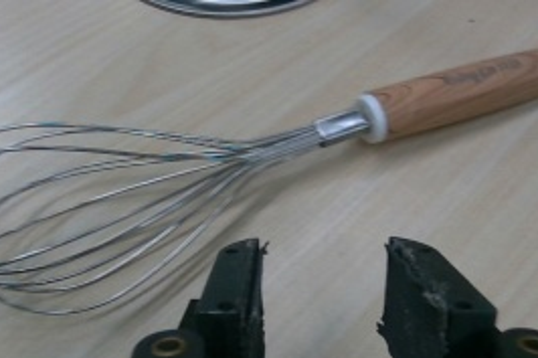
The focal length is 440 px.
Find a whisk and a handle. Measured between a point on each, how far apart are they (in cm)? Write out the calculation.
Whisk: pixel (63, 239), depth: about 15.7 cm
Handle: pixel (460, 94), depth: about 17.5 cm
Offset in the image plane: about 16.0 cm
Depth offset = 17.5 - 15.7 = 1.8 cm
Straight-line distance = sqrt(offset in the image plane^2 + depth offset^2) = sqrt(16.0^2 + 1.8^2) = 16.1 cm
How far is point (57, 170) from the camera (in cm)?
17.1
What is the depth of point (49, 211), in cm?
16.2
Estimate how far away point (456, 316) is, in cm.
7.0
